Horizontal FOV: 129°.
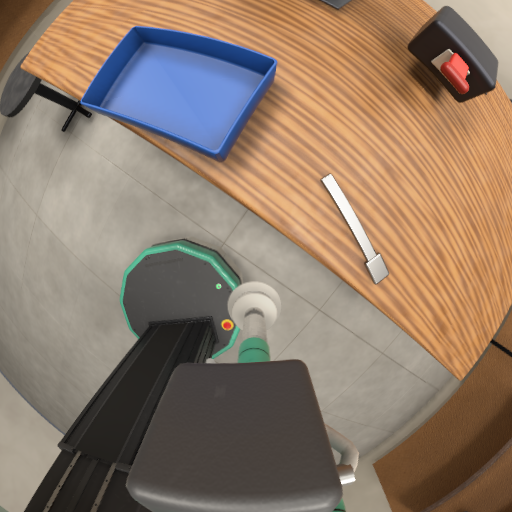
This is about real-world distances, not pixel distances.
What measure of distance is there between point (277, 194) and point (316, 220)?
67mm

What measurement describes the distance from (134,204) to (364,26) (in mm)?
1149

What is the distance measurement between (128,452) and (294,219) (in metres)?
0.530

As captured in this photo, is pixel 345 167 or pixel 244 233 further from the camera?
pixel 244 233

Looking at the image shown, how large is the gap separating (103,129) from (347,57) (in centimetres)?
125.9

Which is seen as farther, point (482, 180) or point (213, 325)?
point (213, 325)

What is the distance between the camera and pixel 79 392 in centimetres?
129.7

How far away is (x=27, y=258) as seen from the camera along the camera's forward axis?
1060 millimetres

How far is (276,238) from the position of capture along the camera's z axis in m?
1.065

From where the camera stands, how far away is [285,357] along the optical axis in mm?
1198

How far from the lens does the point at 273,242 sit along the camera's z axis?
1068 millimetres

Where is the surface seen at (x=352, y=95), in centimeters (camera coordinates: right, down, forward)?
(15.3, -25.5, 27.6)

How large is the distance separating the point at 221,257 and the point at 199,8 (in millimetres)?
828

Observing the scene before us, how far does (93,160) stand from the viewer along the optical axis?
37.81 inches

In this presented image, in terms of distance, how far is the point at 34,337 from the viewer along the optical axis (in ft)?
3.917

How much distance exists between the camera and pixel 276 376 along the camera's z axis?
0.139 feet

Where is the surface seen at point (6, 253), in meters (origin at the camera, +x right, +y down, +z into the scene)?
(-2.042, -0.020, 1.047)

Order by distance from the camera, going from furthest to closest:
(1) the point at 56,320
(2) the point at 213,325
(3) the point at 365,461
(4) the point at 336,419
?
(3) the point at 365,461, (4) the point at 336,419, (1) the point at 56,320, (2) the point at 213,325

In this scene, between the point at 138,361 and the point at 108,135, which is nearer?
the point at 138,361

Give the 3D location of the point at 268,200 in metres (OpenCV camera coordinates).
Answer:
(0.017, -0.077, 0.310)

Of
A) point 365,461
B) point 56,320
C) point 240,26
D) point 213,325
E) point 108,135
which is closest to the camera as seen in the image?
point 240,26

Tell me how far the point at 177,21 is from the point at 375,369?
5.966 feet

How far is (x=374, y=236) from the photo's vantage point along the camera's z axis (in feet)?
1.055
